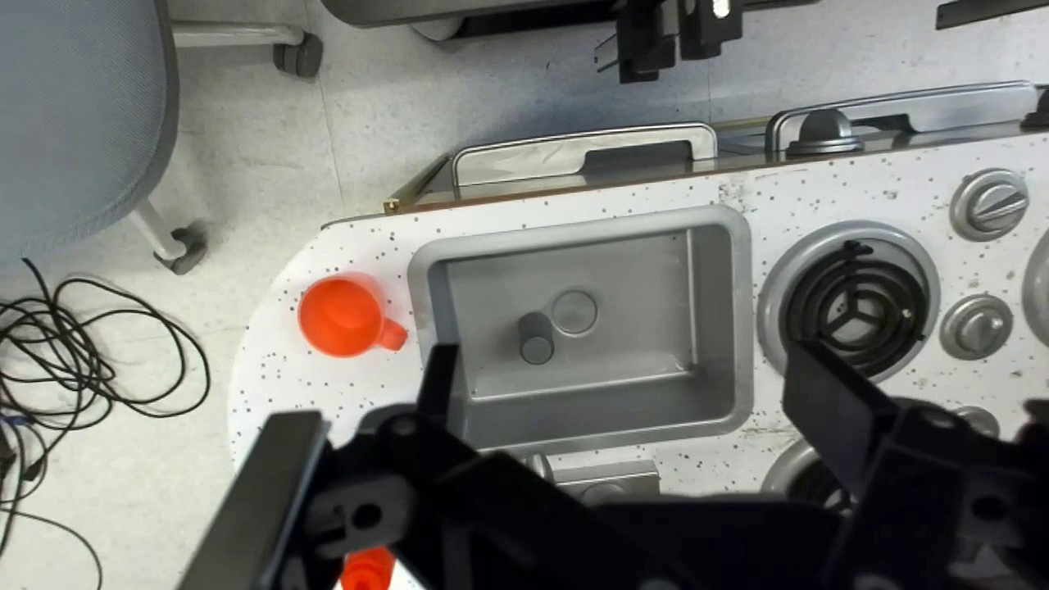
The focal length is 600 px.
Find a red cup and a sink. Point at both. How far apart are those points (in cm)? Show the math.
Red cup: pixel (338, 315), depth ≈ 45.0 cm
Sink: pixel (741, 328), depth ≈ 44.4 cm
Offset in the image plane ≈ 30.0 cm
Depth offset = 45.0 - 44.4 = 0.6 cm
Straight-line distance = √(offset in the image plane² + depth offset²) = √(30.0² + 0.6²) = 30.0 cm
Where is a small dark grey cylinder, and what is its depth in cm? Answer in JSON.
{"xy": [538, 338], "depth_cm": 50.2}
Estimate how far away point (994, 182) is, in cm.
41.9
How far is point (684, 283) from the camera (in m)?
0.510
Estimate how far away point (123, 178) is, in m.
0.526
